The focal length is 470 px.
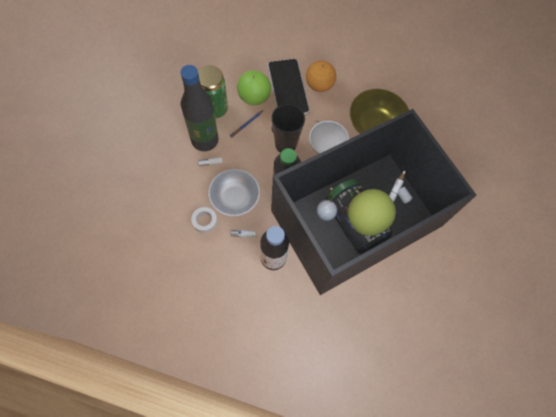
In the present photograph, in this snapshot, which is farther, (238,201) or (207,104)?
(238,201)

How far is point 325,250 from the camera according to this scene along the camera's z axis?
0.932m

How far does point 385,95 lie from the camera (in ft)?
3.411

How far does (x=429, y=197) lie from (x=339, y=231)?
198mm

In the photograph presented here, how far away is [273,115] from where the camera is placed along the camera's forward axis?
3.018ft

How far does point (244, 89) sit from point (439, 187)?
0.452 metres

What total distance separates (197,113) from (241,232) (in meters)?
0.244

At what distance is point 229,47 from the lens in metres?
1.109

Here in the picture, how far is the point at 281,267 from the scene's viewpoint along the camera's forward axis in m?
0.916

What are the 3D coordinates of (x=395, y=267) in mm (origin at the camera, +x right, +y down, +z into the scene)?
(237, 118, 927)

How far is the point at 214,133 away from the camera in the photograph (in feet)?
3.161

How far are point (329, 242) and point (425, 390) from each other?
12.86 inches

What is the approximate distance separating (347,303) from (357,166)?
0.285 m

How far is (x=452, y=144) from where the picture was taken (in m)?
1.033

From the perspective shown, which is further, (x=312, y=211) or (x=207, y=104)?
(x=312, y=211)

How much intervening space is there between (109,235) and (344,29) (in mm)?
732

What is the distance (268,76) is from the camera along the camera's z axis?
108.3 centimetres

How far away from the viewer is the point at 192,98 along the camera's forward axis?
2.780ft

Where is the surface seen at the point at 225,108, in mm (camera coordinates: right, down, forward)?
(-114, -218, 1018)

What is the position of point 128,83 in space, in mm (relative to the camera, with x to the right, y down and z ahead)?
(-336, -280, 1062)
